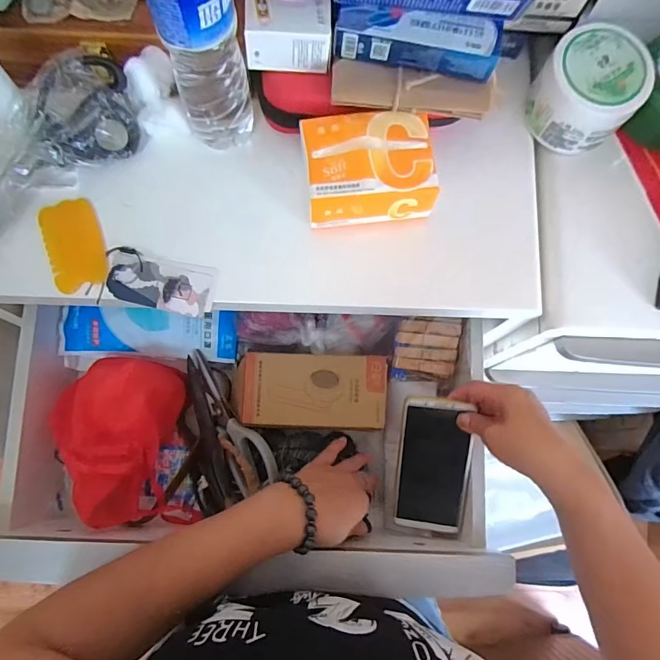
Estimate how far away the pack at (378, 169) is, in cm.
39.4
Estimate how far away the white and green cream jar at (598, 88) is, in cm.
41.2
